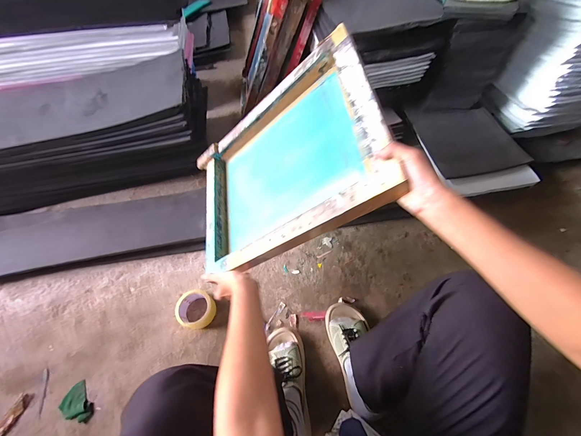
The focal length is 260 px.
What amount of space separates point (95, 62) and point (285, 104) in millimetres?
813

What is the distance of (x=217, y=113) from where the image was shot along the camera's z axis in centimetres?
116.7

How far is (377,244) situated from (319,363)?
375 millimetres

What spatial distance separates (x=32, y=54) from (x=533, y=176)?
1.657m

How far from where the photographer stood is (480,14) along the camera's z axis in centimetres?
63.1

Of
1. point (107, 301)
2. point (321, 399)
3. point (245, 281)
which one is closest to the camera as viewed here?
point (245, 281)

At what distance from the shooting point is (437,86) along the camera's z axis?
0.810 metres

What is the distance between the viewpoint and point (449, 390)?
34.4 cm

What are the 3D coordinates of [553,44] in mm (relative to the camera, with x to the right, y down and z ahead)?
(741, -489, 730)

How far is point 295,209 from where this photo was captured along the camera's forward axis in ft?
1.741

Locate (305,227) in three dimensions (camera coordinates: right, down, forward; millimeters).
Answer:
(25, 15, 424)

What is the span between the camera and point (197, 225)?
2.662 ft

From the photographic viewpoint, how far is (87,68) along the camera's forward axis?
0.935 metres

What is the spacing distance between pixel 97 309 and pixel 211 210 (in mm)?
468

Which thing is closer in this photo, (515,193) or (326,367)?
(326,367)

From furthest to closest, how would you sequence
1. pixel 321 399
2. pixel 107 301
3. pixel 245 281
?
pixel 107 301 → pixel 321 399 → pixel 245 281

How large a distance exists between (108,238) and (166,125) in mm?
424

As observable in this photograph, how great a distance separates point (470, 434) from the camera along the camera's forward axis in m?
0.328

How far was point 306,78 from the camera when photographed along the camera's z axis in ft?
1.830

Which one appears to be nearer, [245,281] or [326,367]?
[245,281]

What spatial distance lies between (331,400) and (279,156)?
57.5 centimetres

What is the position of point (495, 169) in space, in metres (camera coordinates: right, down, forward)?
(0.623, -0.147, 0.788)

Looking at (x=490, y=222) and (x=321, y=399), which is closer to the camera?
(x=490, y=222)
